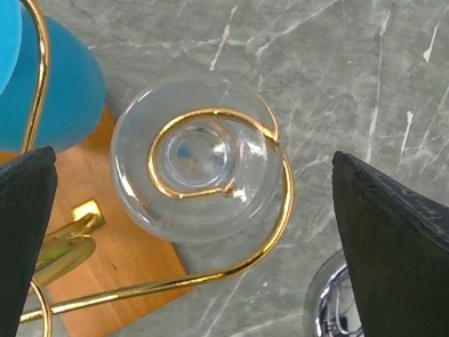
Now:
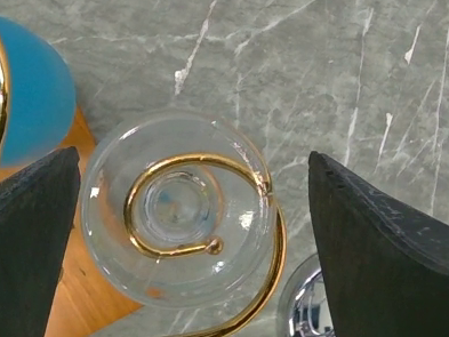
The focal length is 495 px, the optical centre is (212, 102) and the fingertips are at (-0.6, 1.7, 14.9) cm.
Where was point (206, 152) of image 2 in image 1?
[219, 107]
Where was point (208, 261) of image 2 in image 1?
[224, 202]
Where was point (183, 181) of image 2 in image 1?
[200, 134]
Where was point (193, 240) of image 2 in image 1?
[210, 184]
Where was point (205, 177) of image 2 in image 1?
[219, 132]
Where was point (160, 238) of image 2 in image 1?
[180, 183]
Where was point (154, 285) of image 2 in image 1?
[176, 225]
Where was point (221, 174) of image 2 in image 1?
[234, 128]
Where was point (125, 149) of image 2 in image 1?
[148, 106]
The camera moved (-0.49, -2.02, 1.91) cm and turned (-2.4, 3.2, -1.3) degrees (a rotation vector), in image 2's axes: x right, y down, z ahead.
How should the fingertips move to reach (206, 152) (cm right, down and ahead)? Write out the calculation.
Same point in image 1: (219, 107)
Lens distortion: small
With the camera's turn undone = (219, 107) rotated by (2.4, -3.2, 1.3) degrees = (191, 86)
Disparity in y = 86 - 152 = -66 px
Pixels from centre = 86 - 102 = -16 px
Depth = (focal length * move down - pixels from centre * move ahead) / disparity = (495 * (-2.02) - (-16) * 1.91) / (-66) = (-999.9 - (-30.56)) / (-66) = -969.34 / (-66) = 14.7 cm
Right of the camera = (x - centre x) * depth / focal length = (206 - 212) * 14.7 / 495 = -0.2 cm
Down from the camera = (y - centre y) * depth / focal length = (152 - 102) * 14.7 / 495 = 1.5 cm
From the fingertips = (right, down, depth) - fingertips = (-0.2, 1.5, 14.7) - (-0.6, 1.7, 14.9) = (0.4, -0.2, -0.2) cm
Between the fingers? yes
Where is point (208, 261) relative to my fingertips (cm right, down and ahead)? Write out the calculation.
Same point in image 1: (224, 202)
Lens distortion: small
With the camera's turn undone = (224, 202) rotated by (2.4, -3.2, 1.3) degrees = (194, 181)
Disparity in y = 181 - 261 = -80 px
Pixels from centre = 181 - 102 = 79 px
Depth = (focal length * move down - pixels from centre * move ahead) / disparity = (495 * (-2.02) - 79 * 1.91) / (-80) = (-999.9 - 150.89) / (-80) = -1150.79 / (-80) = 14.4 cm
Right of the camera = (x - centre x) * depth / focal length = (208 - 212) * 14.4 / 495 = -0.1 cm
Down from the camera = (y - centre y) * depth / focal length = (261 - 102) * 14.4 / 495 = 4.6 cm
From the fingertips = (right, down, depth) - fingertips = (-0.1, 4.6, 14.4) - (-0.6, 1.7, 14.9) = (0.5, 2.9, -0.5) cm
Between the fingers? maybe
